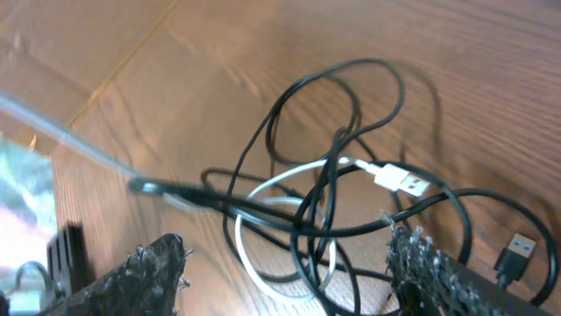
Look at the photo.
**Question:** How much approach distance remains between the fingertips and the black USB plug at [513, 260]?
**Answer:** 80 millimetres

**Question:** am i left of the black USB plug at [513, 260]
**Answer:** yes

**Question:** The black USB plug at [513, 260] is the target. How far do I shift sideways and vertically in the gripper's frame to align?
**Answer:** right 165 millimetres, down 77 millimetres

